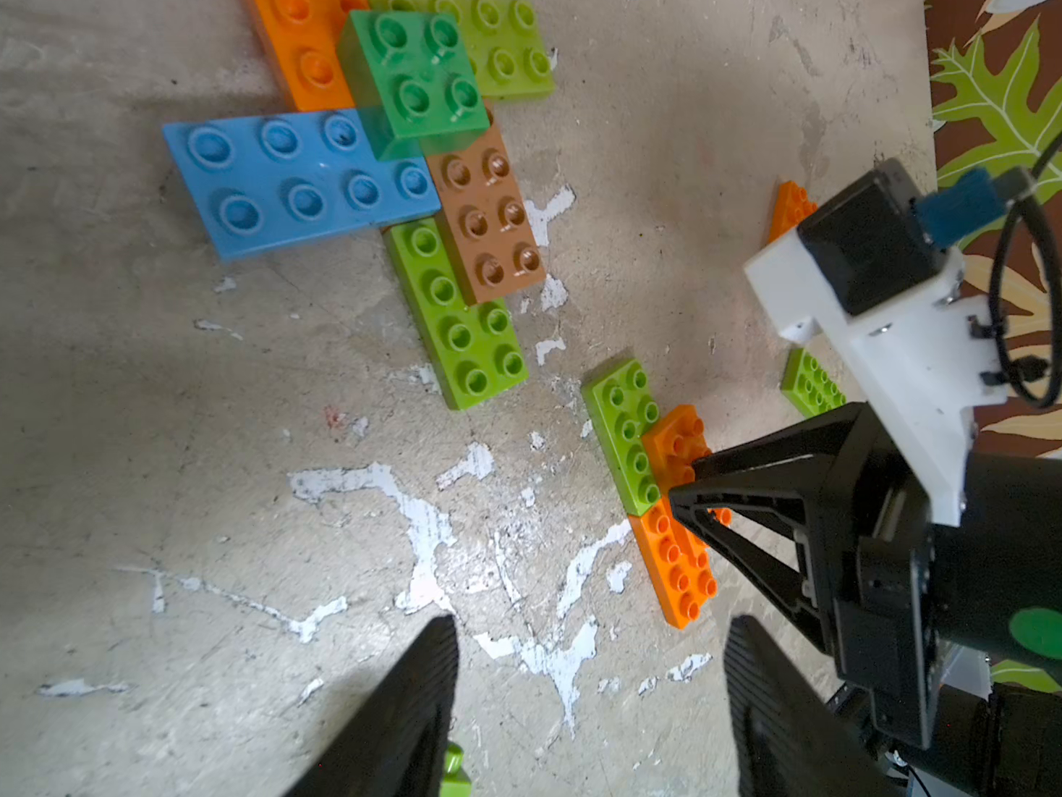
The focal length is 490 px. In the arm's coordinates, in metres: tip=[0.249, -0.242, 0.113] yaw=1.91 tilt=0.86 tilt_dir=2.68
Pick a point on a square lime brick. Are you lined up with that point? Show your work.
Square lime brick: at (466, 333)
Where the gripper would land if lowered straight down: (415, 542)
Error right in the picture ≈ 0.010 m
Error up in the picture ≈ 0.070 m
Picture right, in the arm's axes = (cos(yaw), sin(yaw)) = (cos(1.91), sin(1.91)) = (-0.333, 0.943)
Picture up, in the arm's axes = (-sin(yaw), cos(yaw)) = (-0.943, -0.333)
Move = error right × picture right + error up × picture up = 0.010 × (-0.333, 0.943) + 0.070 × (-0.943, -0.333) = (-0.069, -0.014) m
Target = tip + move = (0.249, -0.242) + (-0.069, -0.014) = (0.180, -0.256) m
Length of the move = √((-0.069)² + (-0.014)²) = 0.070 m
Lined up (within 0.02 m)? 0.070 ≥ 0.02, so no
